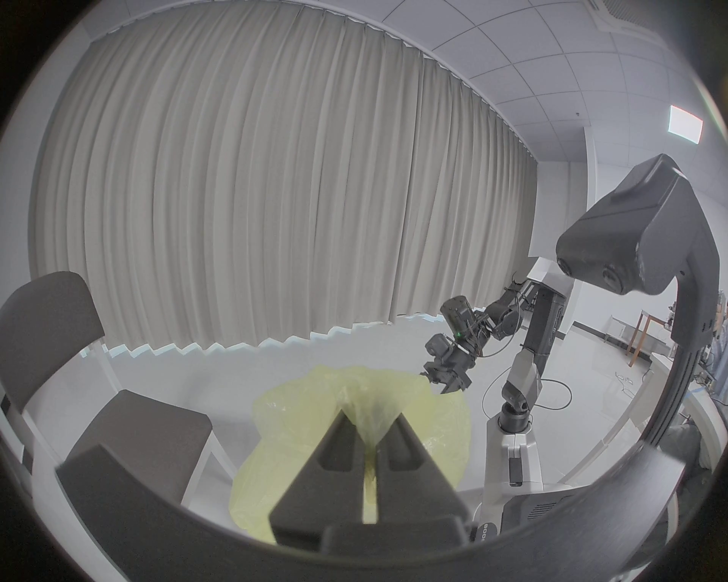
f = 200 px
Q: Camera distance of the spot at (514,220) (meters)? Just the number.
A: 2.34
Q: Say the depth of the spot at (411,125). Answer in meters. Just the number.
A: 1.31
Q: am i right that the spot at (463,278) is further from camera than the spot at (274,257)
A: Yes
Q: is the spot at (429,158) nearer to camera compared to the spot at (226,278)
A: No
